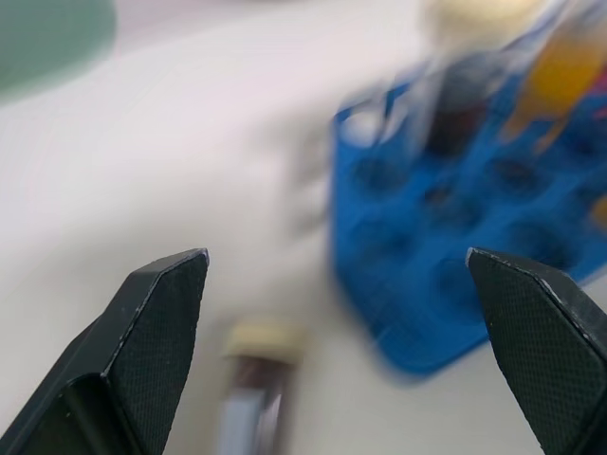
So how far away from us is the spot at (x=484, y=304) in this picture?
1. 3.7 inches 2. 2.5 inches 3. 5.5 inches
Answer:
1
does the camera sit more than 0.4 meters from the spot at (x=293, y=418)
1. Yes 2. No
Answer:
2
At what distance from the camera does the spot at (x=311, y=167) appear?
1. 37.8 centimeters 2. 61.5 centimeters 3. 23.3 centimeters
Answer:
3
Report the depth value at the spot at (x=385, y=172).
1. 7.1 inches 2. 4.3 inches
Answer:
1
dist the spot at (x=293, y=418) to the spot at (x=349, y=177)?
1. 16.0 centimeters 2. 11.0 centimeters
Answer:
2
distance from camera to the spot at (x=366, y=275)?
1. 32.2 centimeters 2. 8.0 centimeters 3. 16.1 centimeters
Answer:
3
